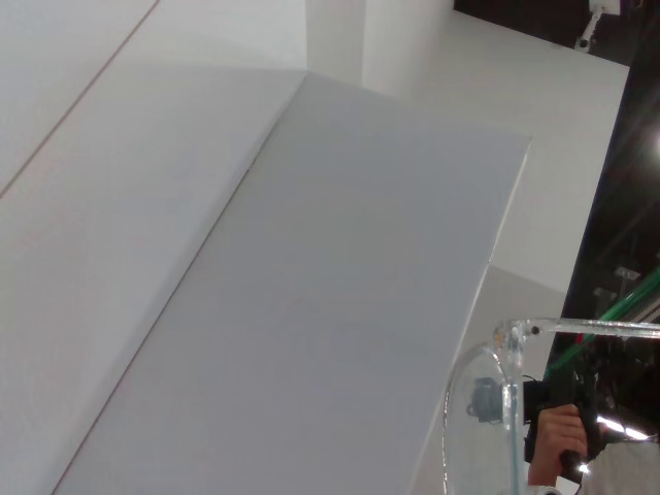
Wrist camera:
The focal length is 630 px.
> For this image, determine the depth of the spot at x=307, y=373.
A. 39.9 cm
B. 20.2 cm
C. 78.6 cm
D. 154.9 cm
C
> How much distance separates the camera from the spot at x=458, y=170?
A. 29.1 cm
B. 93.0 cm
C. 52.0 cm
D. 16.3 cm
B
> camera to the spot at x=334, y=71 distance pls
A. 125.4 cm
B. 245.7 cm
A
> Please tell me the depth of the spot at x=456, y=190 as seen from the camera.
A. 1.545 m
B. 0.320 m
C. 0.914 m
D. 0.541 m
C
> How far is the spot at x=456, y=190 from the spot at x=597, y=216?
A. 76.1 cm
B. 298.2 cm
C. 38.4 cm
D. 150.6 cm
B
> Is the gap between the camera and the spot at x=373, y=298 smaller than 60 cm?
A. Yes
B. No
B
